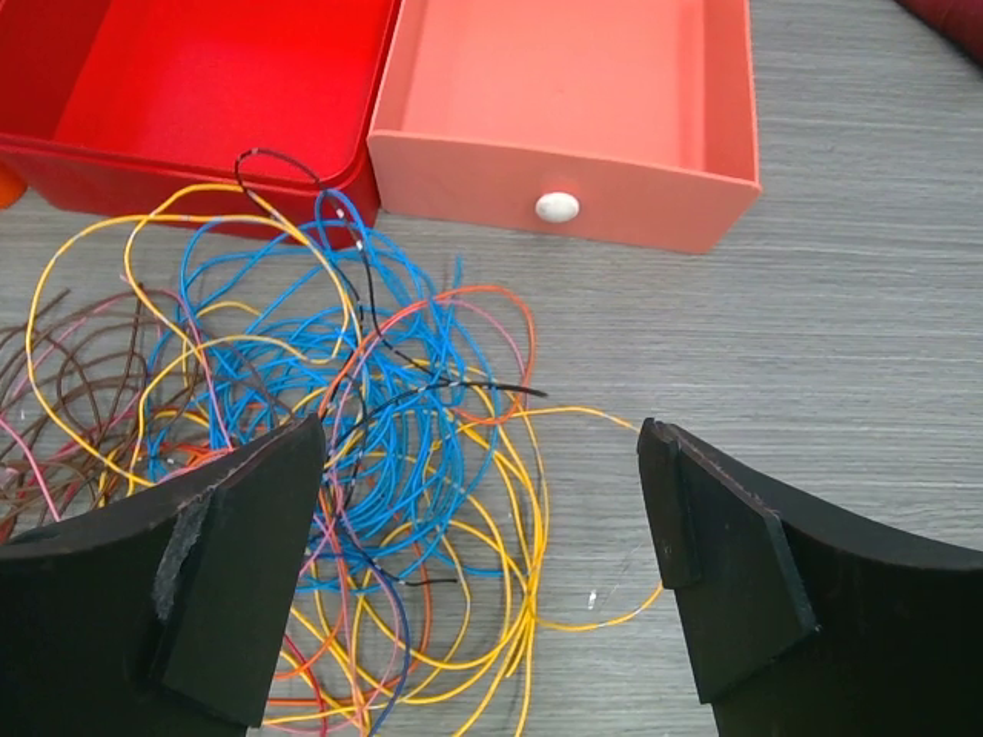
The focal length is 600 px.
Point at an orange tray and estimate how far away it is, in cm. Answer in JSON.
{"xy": [589, 118], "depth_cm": 35.8}
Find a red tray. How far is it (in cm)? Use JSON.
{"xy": [131, 100], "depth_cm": 33.9}
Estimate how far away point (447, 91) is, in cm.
35.6
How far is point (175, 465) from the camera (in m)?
0.277
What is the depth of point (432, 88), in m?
0.355
